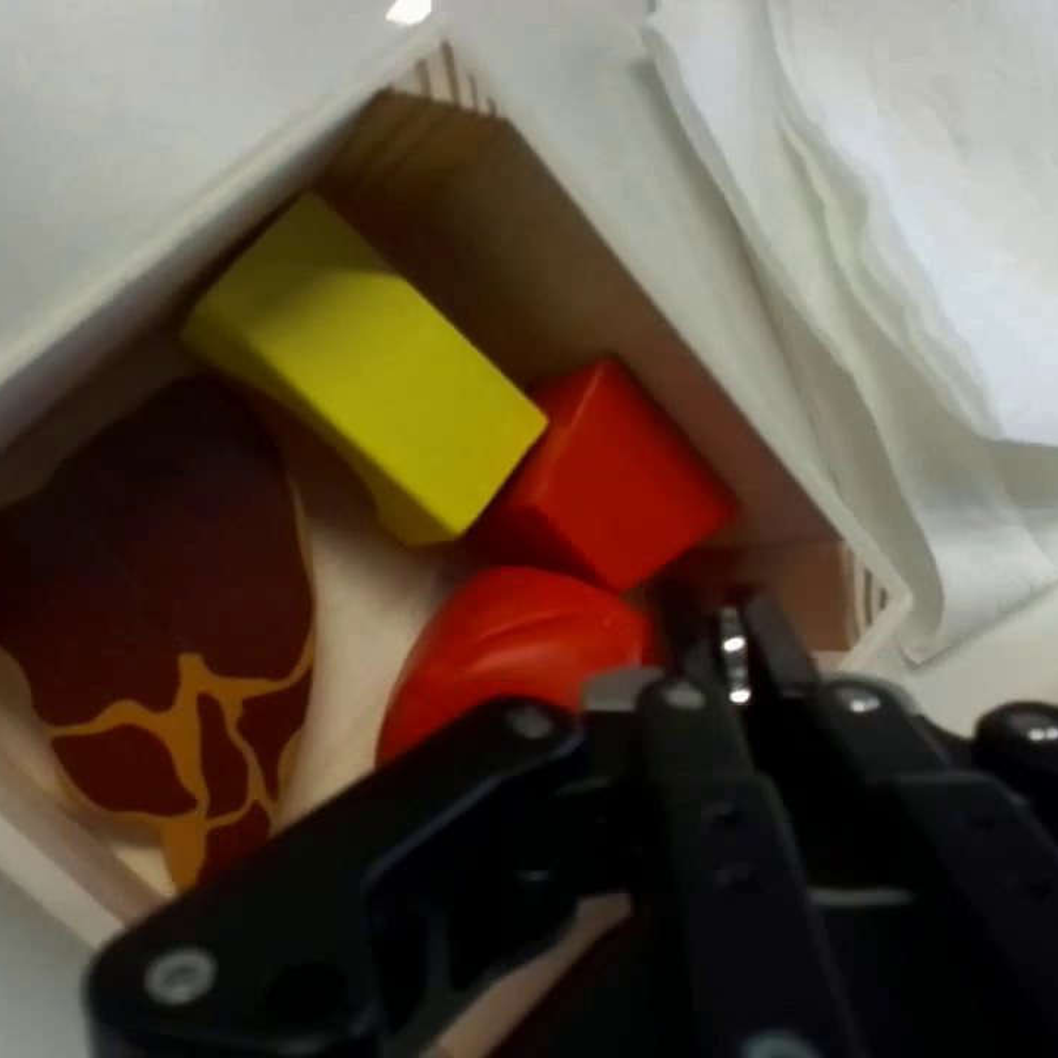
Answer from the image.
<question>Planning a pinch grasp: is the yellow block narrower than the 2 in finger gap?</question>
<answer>Yep.</answer>
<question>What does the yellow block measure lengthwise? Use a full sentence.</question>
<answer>Taking its longest dimension, the yellow block measures about 2.3 in.</answer>
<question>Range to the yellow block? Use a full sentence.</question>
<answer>The distance from the camera to the yellow block is 7.3 in.</answer>
